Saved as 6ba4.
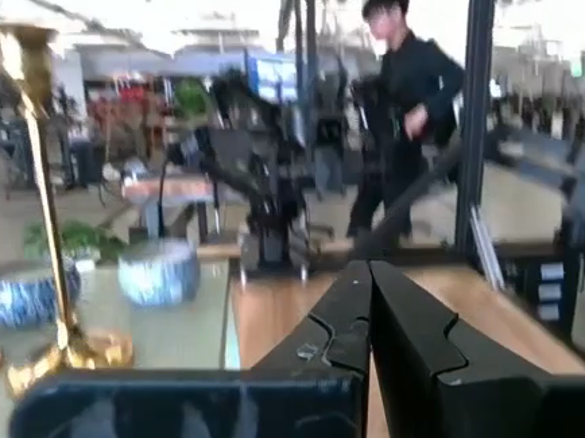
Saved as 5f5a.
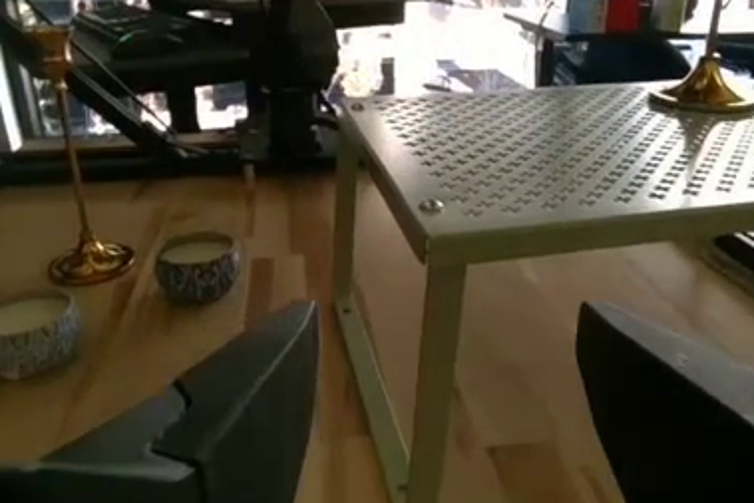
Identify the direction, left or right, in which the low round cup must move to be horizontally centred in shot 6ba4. right
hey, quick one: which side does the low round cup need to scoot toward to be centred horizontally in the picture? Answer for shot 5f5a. right
